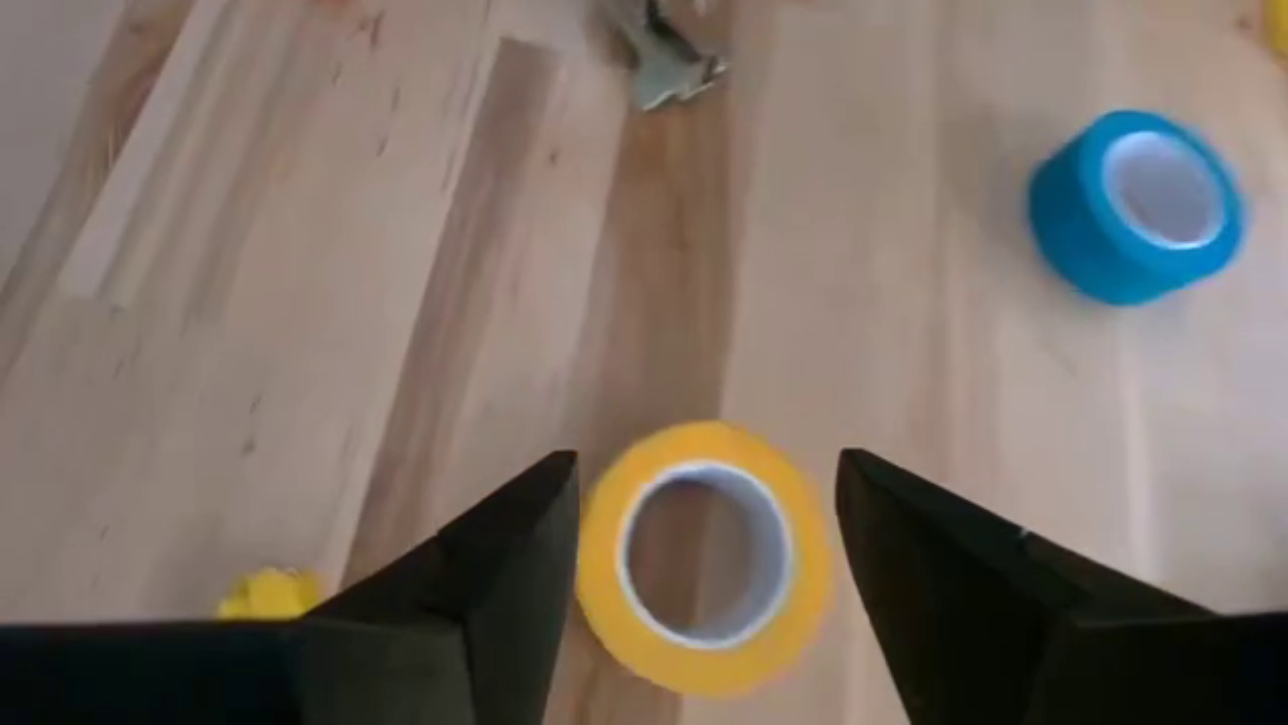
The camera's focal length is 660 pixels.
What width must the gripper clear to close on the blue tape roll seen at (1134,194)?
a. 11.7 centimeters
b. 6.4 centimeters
b
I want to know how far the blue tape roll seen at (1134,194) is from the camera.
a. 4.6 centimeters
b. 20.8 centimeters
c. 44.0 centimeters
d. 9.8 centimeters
b
